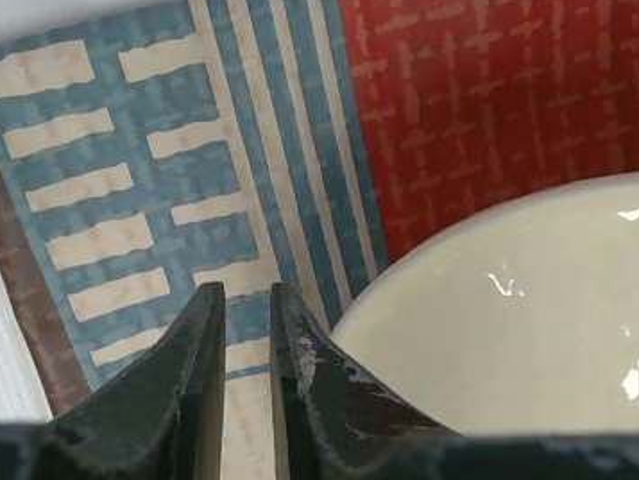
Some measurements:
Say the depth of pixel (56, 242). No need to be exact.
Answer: 8 in
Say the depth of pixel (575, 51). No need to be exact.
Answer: 9 in
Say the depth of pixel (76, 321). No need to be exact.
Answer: 9 in
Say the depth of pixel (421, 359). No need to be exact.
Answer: 7 in
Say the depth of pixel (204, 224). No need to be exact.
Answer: 9 in
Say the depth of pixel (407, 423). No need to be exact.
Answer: 3 in
